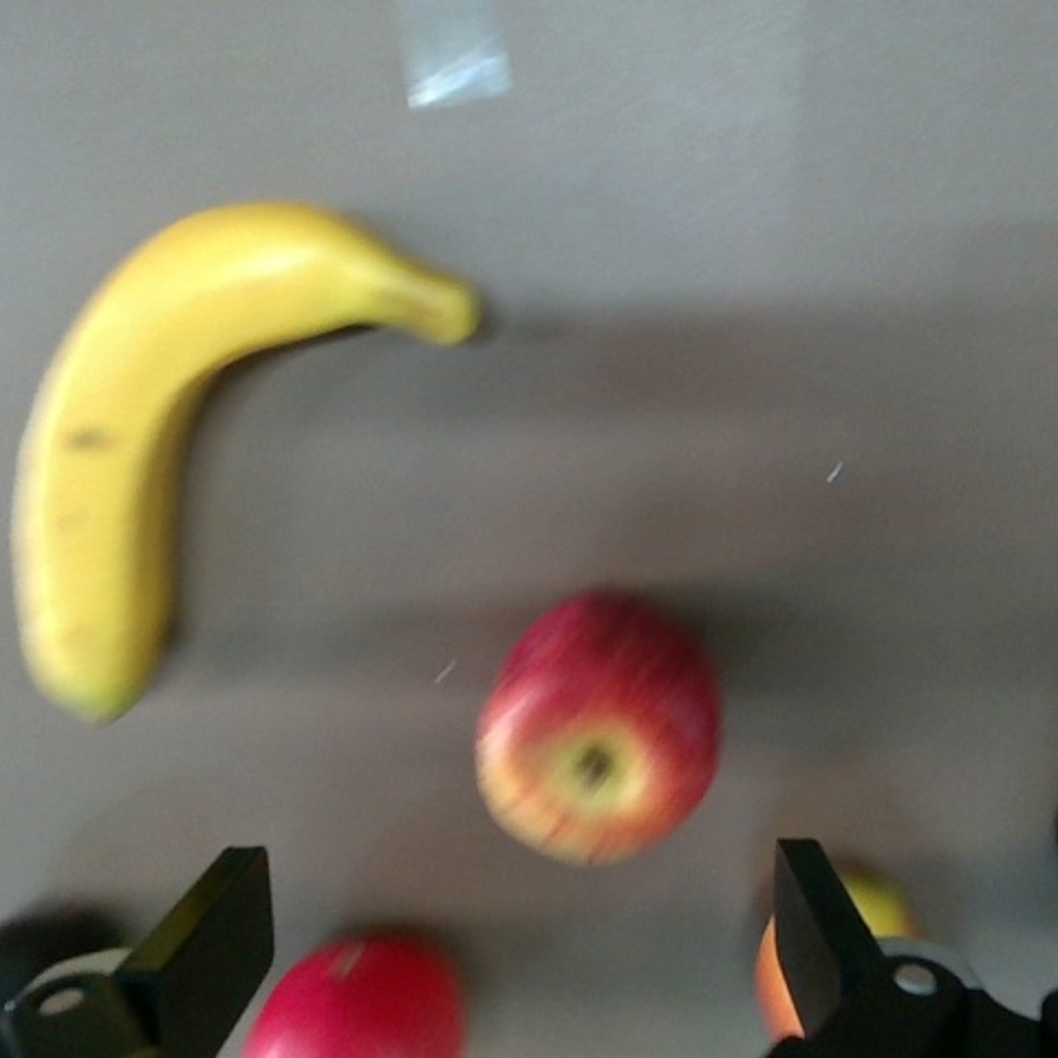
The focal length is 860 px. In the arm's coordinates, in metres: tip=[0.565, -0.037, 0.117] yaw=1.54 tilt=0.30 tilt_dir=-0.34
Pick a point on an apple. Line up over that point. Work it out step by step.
Apple: pixel (598, 754)
Going straight down, the gripper lands at: (568, 668)
Gap right in the picture ≈ 0.009 m
Gap up in the picture ≈ -0.020 m
Picture right, in the arm's axes = (cos(yaw), sin(yaw)) = (cos(1.54), sin(1.54)) = (0.031, 1.000)
Picture up, in the arm's axes = (-sin(yaw), cos(yaw)) = (-1.000, 0.031)
Move = gap right × picture right + gap up × picture up = 0.009 × (0.031, 1.000) + (-0.020) × (-1.000, 0.031) = (0.020, 0.008) m
Goal = tip + move = (0.565, -0.037) + (0.020, 0.008) = (0.585, -0.029) m
Distance to move = √(0.020² + 0.008²) = 0.022 m
Lined up before moving (within 0.02 m)? 0.022 ≥ 0.02, so no
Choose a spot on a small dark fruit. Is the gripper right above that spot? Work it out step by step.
Small dark fruit: pixel (16, 959)
Going straight down, the gripper lands at: (568, 668)
Gap right in the picture ≈ -0.209 m
Gap up in the picture ≈ -0.136 m
Picture right, in the arm's axes = (cos(yaw), sin(yaw)) = (cos(1.54), sin(1.54)) = (0.031, 1.000)
Picture up, in the arm's axes = (-sin(yaw), cos(yaw)) = (-1.000, 0.031)
Move = gap right × picture right + gap up × picture up = -0.209 × (0.031, 1.000) + (-0.136) × (-1.000, 0.031) = (0.130, -0.213) m
Goal = tip + move = (0.565, -0.037) + (0.130, -0.213) = (0.695, -0.250) m
Distance to move = √(0.130² + (-0.213)²) = 0.250 m
Lined up (within 0.02 m)? 0.250 ≥ 0.02, so no
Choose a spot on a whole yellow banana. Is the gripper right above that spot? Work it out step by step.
Whole yellow banana: pixel (135, 419)
Going straight down, the gripper lands at: (568, 668)
Gap right in the picture ≈ -0.119 m
Gap up in the picture ≈ 0.065 m
Picture right, in the arm's axes = (cos(yaw), sin(yaw)) = (cos(1.54), sin(1.54)) = (0.031, 1.000)
Picture up, in the arm's axes = (-sin(yaw), cos(yaw)) = (-1.000, 0.031)
Move = gap right × picture right + gap up × picture up = -0.119 × (0.031, 1.000) + 0.065 × (-1.000, 0.031) = (-0.069, -0.117) m
Goal = tip + move = (0.565, -0.037) + (-0.069, -0.117) = (0.496, -0.154) m
Distance to move = √((-0.069)² + (-0.117)²) = 0.136 m
Lined up (within 0.02 m)? 0.136 ≥ 0.02, so no
